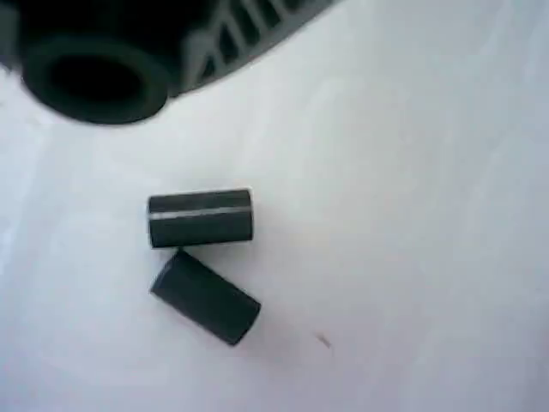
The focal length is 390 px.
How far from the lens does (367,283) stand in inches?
11.89

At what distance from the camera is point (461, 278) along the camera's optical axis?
308mm

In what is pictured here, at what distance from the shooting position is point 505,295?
30.8 centimetres

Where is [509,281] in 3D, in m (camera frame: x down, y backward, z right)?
(0.060, -0.310, 0.180)

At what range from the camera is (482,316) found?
0.999 ft

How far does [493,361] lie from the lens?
0.980 ft

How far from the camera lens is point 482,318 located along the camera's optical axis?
0.304m

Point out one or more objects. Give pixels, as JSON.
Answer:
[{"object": "black sleeve", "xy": [93, 78]}]

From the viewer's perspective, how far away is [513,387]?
296 mm

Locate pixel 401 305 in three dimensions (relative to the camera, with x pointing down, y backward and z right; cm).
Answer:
(7.7, -30.1, 9.1)

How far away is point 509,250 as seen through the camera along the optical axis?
314 mm
